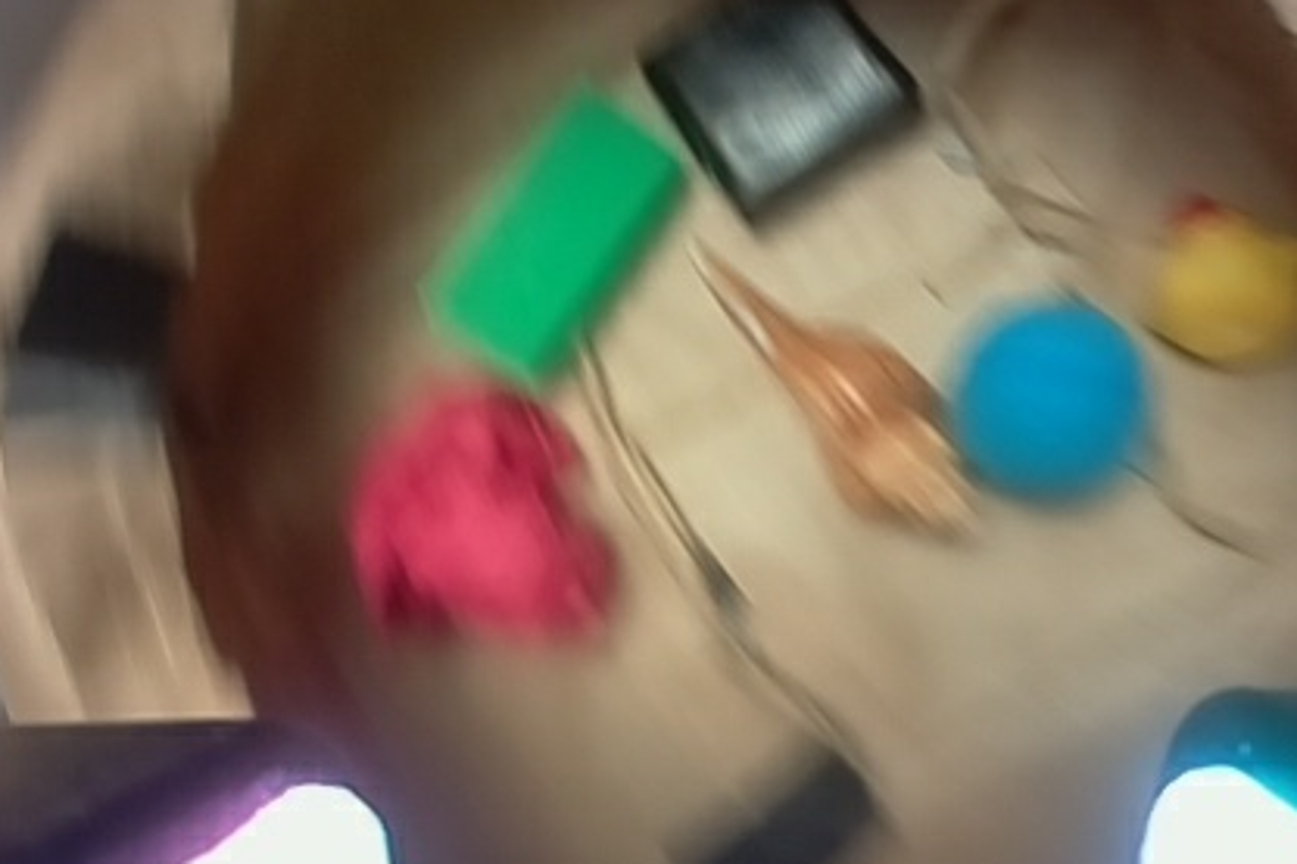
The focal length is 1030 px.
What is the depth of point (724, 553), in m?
0.236
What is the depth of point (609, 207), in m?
0.232
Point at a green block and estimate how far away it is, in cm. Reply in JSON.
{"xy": [550, 229], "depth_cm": 23.2}
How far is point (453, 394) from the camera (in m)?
0.221
